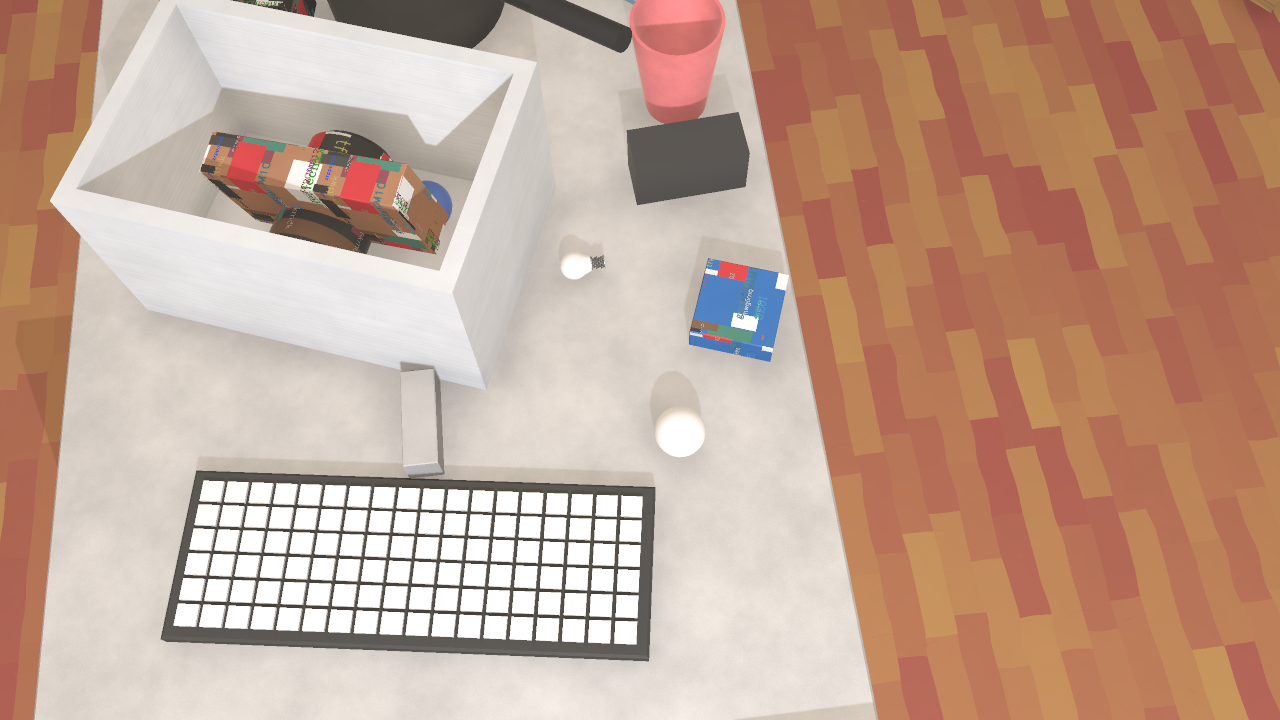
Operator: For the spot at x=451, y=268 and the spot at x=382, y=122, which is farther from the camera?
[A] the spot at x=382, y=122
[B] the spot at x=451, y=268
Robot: [A]
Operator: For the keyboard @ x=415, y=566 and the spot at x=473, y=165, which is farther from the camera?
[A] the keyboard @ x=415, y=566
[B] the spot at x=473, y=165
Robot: [B]
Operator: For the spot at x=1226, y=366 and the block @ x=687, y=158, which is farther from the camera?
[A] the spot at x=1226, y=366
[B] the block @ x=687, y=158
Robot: [A]
